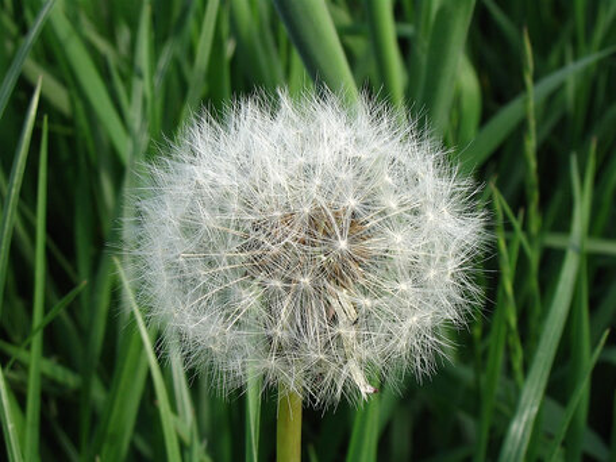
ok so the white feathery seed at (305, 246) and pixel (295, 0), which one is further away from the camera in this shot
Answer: pixel (295, 0)
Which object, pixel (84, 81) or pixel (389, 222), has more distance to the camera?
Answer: pixel (84, 81)
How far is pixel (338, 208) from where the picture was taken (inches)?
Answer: 6.5 inches
